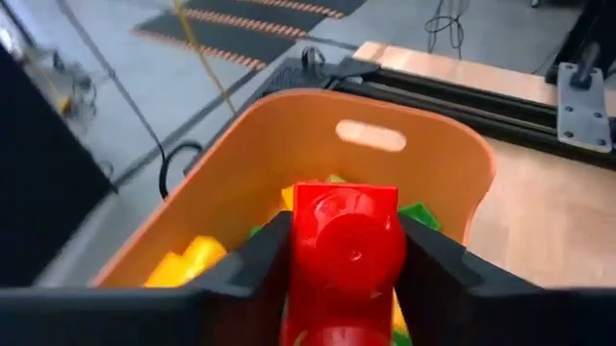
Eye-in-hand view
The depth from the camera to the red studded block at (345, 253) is 7.8 centimetres.
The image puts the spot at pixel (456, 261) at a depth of 6.9 centimetres.
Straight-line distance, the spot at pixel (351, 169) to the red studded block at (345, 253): 23.4 centimetres.
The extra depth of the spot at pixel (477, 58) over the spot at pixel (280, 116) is 172.4 centimetres.
